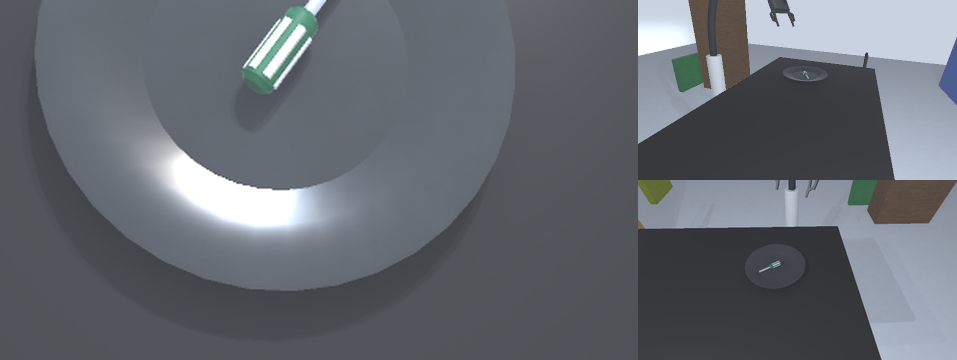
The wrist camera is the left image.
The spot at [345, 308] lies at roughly 14.2 in from the camera.
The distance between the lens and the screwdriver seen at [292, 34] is 14.2 in.
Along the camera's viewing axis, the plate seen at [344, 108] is 14.8 in out.
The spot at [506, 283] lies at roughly 14.8 in from the camera.
